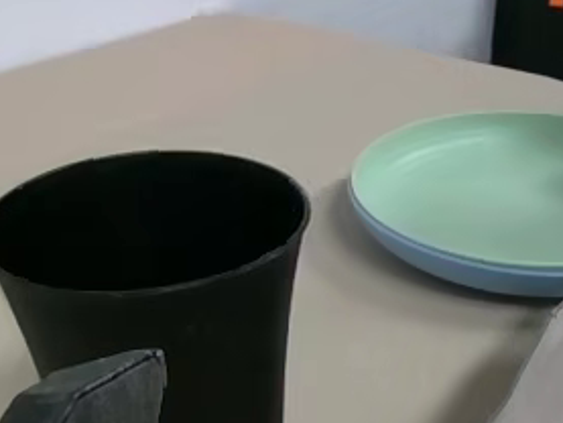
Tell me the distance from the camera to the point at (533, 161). Roughly 49.9 cm.
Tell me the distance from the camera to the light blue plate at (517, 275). Roughly 36.5 cm.
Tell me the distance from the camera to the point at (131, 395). Roughly 9.3 cm.
